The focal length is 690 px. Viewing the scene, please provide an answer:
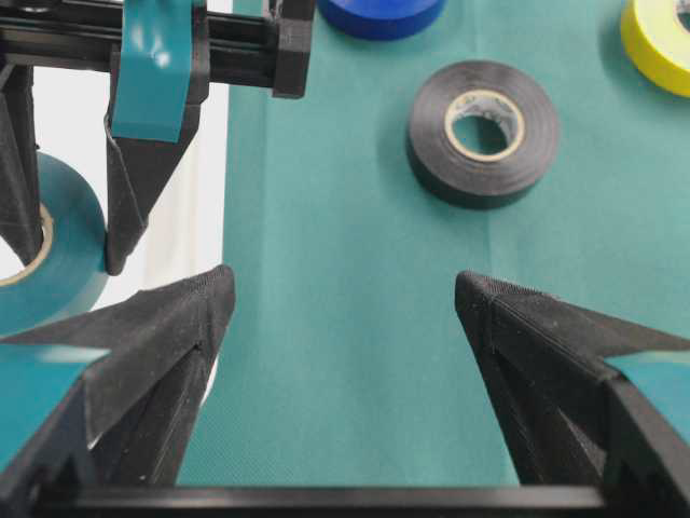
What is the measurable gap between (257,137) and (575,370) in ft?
0.837

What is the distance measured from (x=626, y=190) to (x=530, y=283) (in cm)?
7.0

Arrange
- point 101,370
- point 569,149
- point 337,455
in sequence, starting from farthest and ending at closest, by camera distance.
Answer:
point 569,149 → point 337,455 → point 101,370

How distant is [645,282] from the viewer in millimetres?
315

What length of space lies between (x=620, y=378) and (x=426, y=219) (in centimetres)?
23.2

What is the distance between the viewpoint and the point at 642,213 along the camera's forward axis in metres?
0.326

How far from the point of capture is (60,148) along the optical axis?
325 millimetres

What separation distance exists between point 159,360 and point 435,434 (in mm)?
194

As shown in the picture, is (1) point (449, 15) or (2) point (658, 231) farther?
(1) point (449, 15)

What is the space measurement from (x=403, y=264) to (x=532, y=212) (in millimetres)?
68

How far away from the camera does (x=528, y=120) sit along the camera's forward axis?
32.0 centimetres

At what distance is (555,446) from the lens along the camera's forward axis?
124 millimetres

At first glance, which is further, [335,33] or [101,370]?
[335,33]

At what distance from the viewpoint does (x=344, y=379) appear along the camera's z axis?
0.968ft

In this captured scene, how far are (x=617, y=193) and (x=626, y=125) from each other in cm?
3.9

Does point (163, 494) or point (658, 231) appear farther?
point (658, 231)

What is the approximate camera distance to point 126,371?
0.333 feet

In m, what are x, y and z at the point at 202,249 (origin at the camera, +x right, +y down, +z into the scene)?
(-0.051, -0.002, 0.266)

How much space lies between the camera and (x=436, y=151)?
0.314 metres

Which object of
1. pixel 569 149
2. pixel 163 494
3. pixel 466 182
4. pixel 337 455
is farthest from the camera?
pixel 569 149

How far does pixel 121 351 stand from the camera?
104 mm

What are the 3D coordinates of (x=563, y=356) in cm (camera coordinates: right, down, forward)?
(3.5, 1.5, 10.3)

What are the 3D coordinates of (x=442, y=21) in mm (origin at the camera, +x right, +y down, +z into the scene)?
(57, -122, 359)
